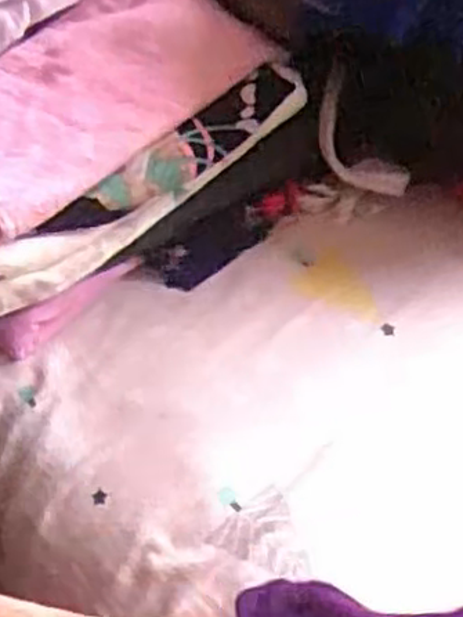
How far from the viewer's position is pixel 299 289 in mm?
698

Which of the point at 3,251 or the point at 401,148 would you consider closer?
the point at 3,251

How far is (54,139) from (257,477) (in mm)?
286

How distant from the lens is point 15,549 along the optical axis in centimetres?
58.2

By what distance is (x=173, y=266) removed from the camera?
710 millimetres

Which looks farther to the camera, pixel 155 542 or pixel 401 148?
pixel 401 148

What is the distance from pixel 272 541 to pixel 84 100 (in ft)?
1.18

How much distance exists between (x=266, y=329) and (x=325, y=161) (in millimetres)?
167

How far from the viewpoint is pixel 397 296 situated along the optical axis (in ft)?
2.27

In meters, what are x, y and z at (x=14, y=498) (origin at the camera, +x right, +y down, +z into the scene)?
(-0.142, 0.124, 0.597)

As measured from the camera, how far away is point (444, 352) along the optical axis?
0.66 m

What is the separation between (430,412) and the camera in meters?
0.63

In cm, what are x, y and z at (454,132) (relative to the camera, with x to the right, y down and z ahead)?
(17.9, -14.2, 72.5)

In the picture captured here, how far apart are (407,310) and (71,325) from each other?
0.25m

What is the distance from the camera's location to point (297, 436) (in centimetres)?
61.0

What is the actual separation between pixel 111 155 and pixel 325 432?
245mm

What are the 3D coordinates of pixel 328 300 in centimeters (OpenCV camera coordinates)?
(7.3, -0.6, 68.8)

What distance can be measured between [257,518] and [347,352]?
147 millimetres

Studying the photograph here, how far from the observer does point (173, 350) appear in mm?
649

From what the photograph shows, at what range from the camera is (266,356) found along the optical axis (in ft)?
2.14

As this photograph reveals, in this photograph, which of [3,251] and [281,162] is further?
[281,162]
